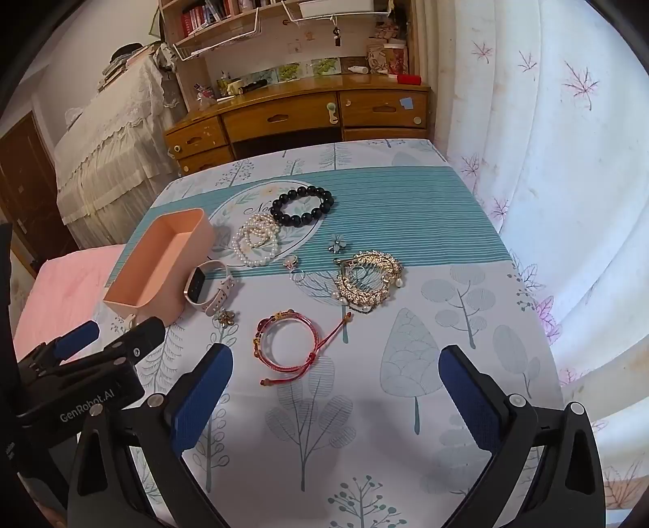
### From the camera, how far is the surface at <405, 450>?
About 158mm.

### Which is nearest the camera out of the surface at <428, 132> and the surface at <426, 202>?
The surface at <426, 202>.

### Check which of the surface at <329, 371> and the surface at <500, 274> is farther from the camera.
The surface at <500, 274>.

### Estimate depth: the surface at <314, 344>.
About 225mm.

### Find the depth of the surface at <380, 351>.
About 214mm.

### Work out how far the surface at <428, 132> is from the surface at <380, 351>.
About 941mm.

